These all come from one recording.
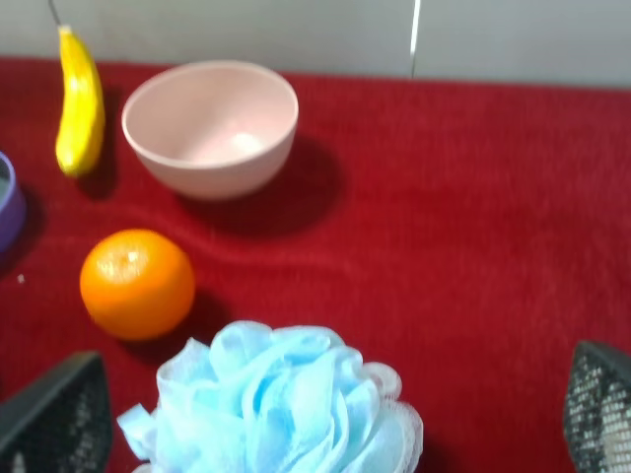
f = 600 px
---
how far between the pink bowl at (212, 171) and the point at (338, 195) ~12.4 centimetres
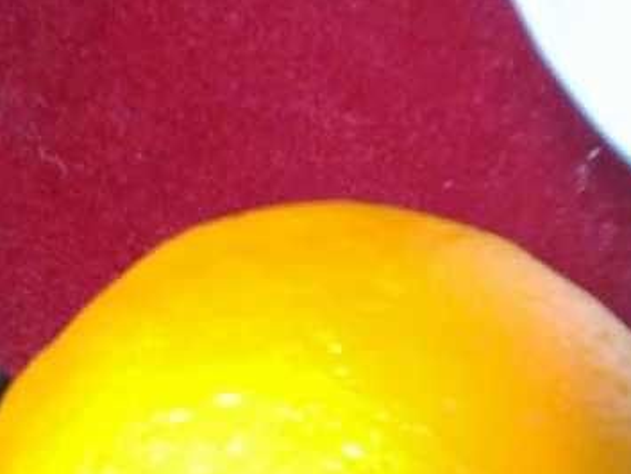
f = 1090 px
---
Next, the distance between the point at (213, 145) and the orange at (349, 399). ~14.2 centimetres
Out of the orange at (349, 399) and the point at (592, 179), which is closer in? The orange at (349, 399)
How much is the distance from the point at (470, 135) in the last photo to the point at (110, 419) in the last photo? ~14.7 centimetres
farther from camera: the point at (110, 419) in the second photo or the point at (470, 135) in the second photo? The point at (470, 135) in the second photo
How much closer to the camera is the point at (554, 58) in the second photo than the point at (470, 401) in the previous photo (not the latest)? 26.2 centimetres
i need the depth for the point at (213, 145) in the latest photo ~21.6 centimetres
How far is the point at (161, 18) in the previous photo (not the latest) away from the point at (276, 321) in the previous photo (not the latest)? ~42.9 centimetres
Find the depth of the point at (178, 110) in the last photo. ~21.3 centimetres
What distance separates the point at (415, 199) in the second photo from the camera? ~21.9 centimetres
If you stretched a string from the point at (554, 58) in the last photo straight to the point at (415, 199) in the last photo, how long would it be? ~8.0 centimetres
